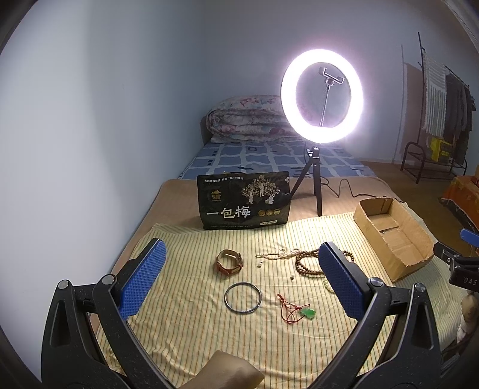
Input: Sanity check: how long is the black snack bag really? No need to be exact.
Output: 0.24 metres
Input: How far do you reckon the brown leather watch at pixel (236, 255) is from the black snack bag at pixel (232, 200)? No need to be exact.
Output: 0.14 metres
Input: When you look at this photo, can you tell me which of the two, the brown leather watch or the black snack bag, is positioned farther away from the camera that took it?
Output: the black snack bag
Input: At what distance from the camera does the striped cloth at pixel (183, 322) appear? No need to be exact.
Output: 0.26 metres
